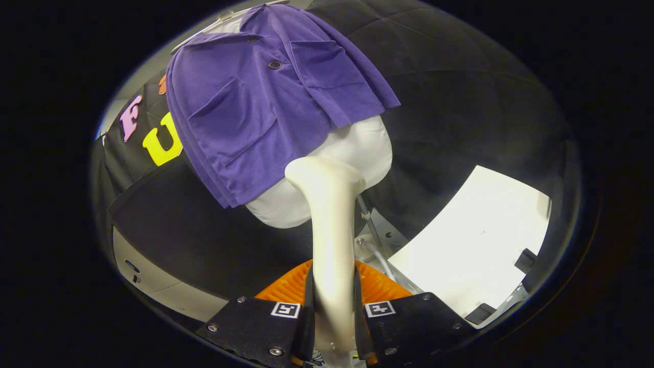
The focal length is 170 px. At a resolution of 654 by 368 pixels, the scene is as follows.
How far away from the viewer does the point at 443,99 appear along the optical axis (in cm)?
45.5

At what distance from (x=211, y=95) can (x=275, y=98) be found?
0.425ft

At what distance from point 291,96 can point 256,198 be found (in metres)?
0.197

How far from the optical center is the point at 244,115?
21.3 centimetres

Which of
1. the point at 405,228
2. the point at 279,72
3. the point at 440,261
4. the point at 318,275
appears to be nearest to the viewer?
the point at 318,275

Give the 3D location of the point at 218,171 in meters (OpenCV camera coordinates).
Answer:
(-0.190, -0.036, 0.233)

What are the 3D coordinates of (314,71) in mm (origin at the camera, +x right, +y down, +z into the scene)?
(-29, -230, 212)

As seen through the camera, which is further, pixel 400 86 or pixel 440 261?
pixel 400 86

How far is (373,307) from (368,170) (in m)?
0.261

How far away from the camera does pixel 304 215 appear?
0.309 meters

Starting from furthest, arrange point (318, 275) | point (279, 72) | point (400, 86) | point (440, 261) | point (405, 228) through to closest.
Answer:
point (405, 228)
point (400, 86)
point (440, 261)
point (279, 72)
point (318, 275)

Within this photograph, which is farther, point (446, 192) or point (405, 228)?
point (405, 228)

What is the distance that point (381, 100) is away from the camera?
0.945ft

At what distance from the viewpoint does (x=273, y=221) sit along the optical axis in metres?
0.298

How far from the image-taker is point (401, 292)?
3.16 inches

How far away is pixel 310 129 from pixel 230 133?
5.10 inches

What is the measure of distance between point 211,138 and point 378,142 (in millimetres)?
289

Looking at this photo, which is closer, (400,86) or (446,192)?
(400,86)

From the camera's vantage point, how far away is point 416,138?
0.666m

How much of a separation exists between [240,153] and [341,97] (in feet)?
0.642

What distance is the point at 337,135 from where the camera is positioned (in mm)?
259

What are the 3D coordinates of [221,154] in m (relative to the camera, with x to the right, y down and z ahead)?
(-0.178, -0.066, 0.222)

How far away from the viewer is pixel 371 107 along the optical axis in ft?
0.868
